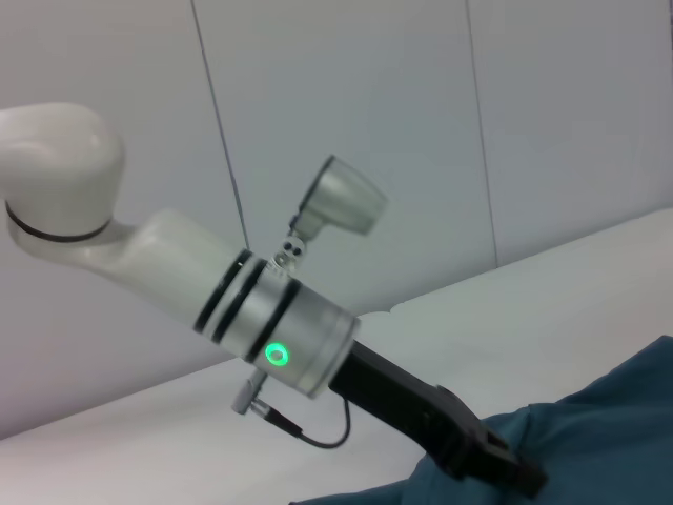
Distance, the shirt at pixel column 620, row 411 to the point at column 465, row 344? Just about 225 mm.
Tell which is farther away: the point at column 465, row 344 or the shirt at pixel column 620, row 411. The point at column 465, row 344 is further away.
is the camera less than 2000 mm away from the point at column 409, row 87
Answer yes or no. Yes
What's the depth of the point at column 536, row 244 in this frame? Roughly 1001 mm from the viewpoint.
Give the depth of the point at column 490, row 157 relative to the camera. Looks like 931 mm.
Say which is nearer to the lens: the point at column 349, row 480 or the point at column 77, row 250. That's the point at column 77, row 250.
